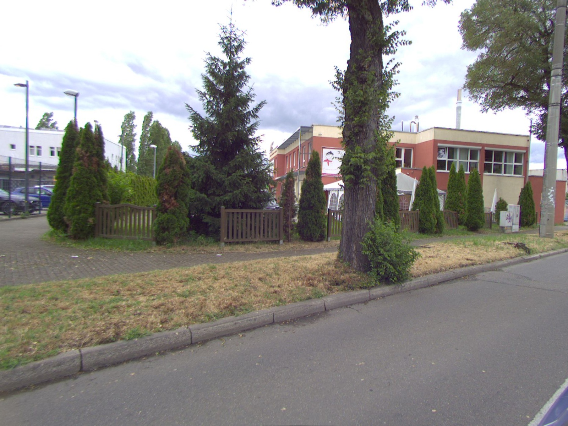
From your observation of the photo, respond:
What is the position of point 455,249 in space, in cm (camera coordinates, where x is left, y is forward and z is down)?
(-511, 1031, 106)

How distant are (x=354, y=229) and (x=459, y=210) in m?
13.9

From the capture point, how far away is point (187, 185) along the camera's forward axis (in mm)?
9823

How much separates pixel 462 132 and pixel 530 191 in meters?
6.16

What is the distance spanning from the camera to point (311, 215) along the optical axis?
11.7 meters

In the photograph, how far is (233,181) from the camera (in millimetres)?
10983

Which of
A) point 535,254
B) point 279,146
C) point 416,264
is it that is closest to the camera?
point 416,264

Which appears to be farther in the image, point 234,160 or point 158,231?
point 234,160

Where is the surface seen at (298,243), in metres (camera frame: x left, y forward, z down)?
(-0.45, 11.25, 0.93)

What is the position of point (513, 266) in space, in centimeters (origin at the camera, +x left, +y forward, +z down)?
(-631, 942, 141)

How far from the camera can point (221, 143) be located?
12.0 m

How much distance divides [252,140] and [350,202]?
20.8 ft

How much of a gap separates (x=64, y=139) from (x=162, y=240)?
4.39 meters

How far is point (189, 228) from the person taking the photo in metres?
11.7

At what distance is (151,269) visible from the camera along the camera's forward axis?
269 inches

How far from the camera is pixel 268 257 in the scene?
784 cm

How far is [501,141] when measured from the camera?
26788 millimetres

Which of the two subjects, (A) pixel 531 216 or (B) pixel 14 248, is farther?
(A) pixel 531 216

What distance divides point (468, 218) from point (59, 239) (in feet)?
61.3

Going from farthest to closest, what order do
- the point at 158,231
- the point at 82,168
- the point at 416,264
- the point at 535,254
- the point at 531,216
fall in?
the point at 531,216, the point at 535,254, the point at 82,168, the point at 158,231, the point at 416,264

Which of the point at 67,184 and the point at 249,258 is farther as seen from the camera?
the point at 67,184

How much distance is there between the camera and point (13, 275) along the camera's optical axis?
6.39 metres

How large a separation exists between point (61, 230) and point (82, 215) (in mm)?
1062
